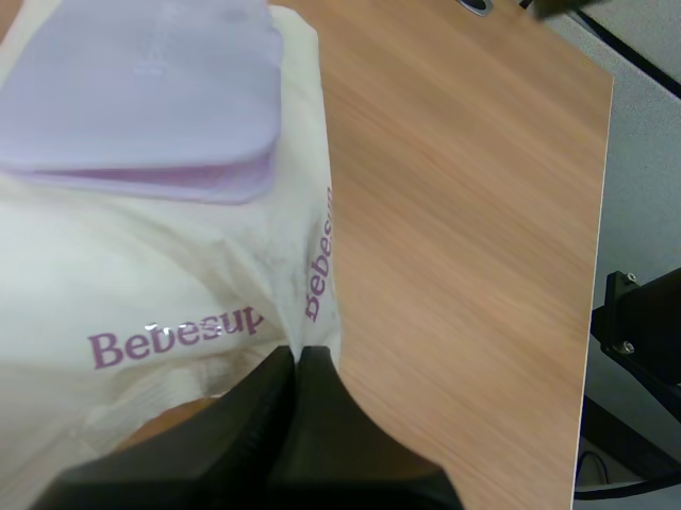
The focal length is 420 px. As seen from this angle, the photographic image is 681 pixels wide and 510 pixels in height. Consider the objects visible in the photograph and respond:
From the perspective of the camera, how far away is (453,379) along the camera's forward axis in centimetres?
22.0

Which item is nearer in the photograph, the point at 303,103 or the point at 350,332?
the point at 303,103

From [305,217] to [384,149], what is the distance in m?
0.179

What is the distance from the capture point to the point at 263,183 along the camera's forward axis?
12.4cm

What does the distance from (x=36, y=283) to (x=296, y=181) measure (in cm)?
7.6

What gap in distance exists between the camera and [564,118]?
1.457ft

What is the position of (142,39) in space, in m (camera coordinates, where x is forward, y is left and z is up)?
(0.127, 0.064, 0.066)

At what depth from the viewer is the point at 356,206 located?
0.255 m

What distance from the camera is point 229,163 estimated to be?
11.4 centimetres

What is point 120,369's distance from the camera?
10.7cm

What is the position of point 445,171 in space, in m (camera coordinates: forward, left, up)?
(0.310, -0.073, 0.062)

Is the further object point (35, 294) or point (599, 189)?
point (599, 189)

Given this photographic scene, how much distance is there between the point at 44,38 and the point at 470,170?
27.6cm

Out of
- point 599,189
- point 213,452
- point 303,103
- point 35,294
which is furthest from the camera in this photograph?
point 599,189

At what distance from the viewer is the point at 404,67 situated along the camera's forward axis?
36.4 cm

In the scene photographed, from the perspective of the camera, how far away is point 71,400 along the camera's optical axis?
108 millimetres

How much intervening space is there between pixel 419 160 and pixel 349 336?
6.10 inches

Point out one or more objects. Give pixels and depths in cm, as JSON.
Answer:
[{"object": "lid", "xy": [137, 95], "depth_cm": 11.5}, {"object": "pack", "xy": [161, 308], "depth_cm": 11.0}]
